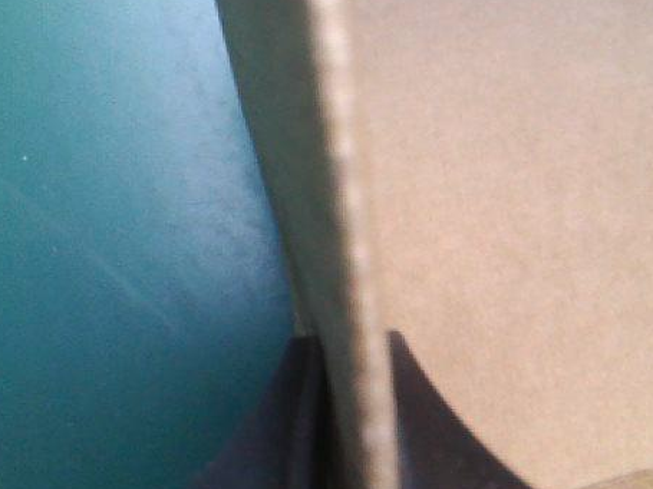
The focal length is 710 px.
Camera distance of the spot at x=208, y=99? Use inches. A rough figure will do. Somewhere near 8 inches.
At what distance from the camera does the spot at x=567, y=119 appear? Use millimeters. I'd estimate 195 millimeters.
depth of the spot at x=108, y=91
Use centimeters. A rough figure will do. About 19 centimeters.
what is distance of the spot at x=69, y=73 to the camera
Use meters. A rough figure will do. Roughly 0.19 meters from the viewpoint.
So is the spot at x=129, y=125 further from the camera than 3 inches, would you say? yes
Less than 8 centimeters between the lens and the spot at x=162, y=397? no
